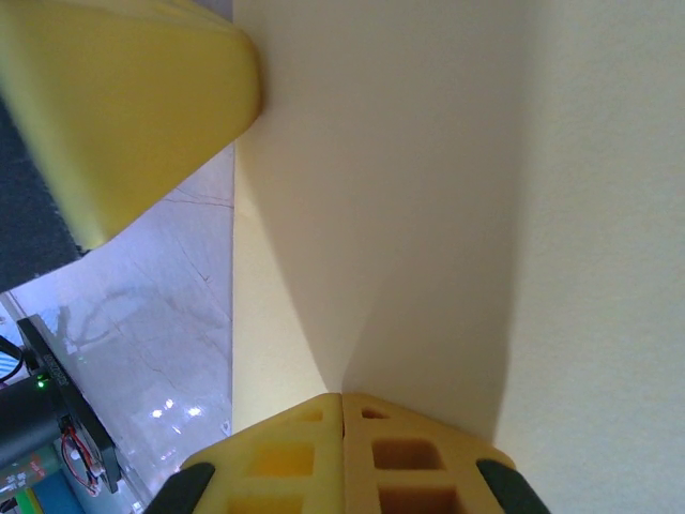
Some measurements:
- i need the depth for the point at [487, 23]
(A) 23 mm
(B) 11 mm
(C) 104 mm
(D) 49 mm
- D
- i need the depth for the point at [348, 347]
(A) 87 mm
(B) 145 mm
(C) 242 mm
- A
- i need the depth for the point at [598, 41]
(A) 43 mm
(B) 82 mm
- A
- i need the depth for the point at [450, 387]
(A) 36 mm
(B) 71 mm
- B
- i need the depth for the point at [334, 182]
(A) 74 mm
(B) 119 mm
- A
